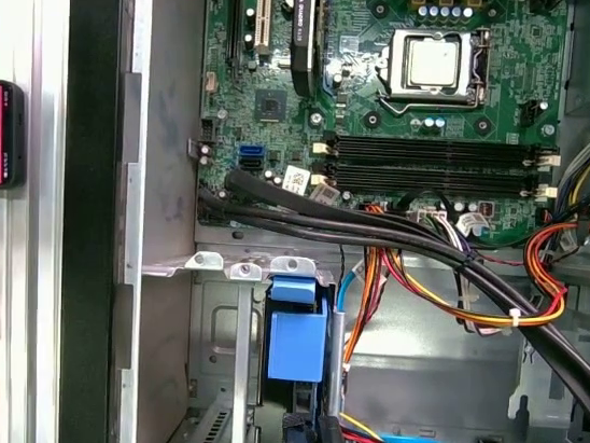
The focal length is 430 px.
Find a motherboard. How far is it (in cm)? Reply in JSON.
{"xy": [353, 104], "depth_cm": 29.5}
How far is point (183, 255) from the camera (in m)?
0.29
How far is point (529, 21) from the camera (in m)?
0.28
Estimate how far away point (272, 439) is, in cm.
17.1
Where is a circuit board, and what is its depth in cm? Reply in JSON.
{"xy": [528, 39], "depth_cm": 28.6}
